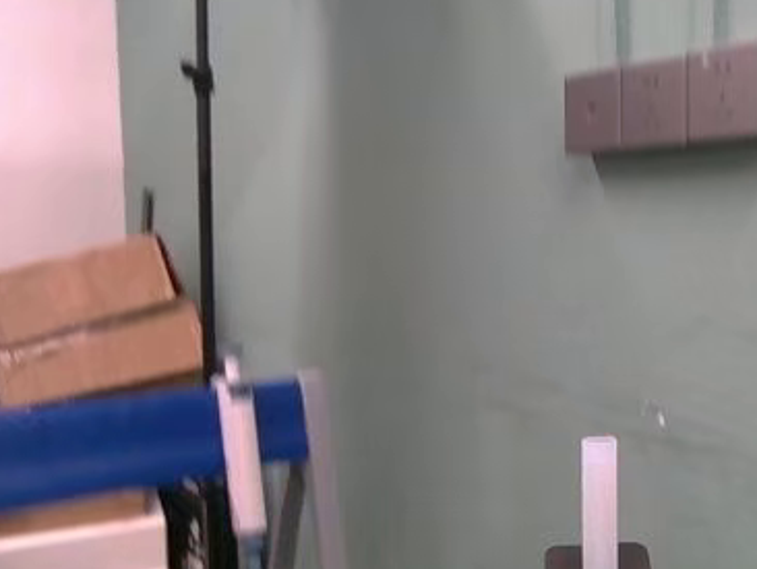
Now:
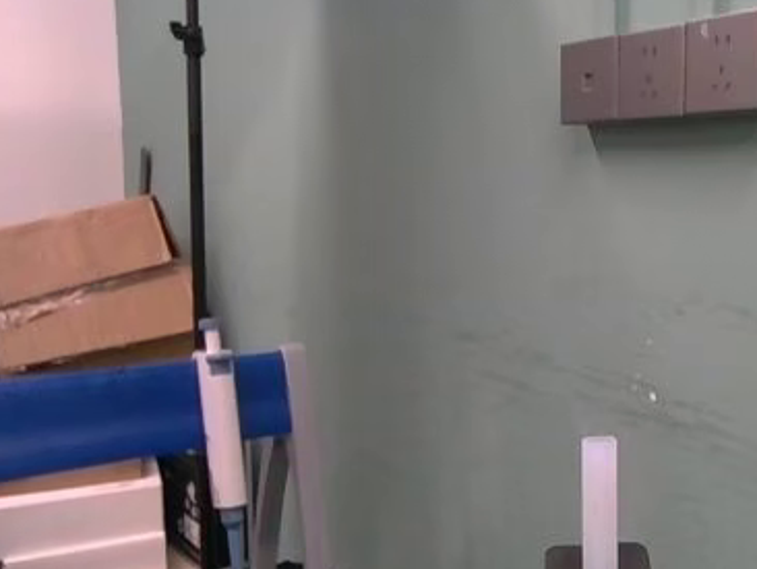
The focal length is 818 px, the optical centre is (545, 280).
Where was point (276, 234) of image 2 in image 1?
[280, 270]
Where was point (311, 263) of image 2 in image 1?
[316, 297]
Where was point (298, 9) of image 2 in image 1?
[302, 49]
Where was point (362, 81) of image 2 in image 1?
[367, 117]
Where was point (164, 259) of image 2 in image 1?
[168, 297]
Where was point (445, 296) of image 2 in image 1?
[451, 326]
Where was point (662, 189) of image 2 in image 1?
[666, 215]
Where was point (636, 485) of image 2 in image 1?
[645, 508]
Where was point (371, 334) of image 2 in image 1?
[377, 366]
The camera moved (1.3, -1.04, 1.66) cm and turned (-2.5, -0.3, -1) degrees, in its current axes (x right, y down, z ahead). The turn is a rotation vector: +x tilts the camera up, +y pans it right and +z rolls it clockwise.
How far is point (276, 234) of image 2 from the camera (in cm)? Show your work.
In image 1: (280, 270)
Lens distortion: small
Corrected for the turn = (280, 270) rotated by (2.5, 0.3, 1) degrees = (285, 230)
Disparity in x = 285 - 276 = 9 px, too small to triangulate
Estimated depth ≈ 157.5 cm
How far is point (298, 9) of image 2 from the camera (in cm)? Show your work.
In image 1: (302, 49)
Lens distortion: small
Corrected for the turn = (302, 49) rotated by (2.5, 0.3, 1) degrees = (308, 6)
Disparity in x = 308 - 298 = 10 px
Pixels from centre = 308 - 545 = -237 px
Depth = (focal length × move right - pixels from centre × move ahead) / disparity = (818 × 1.3 - (-237) × 1.66) / 10 = (1063.4 - (-393.42)) / 10 = 1456.82 / 10 = 145.7 cm
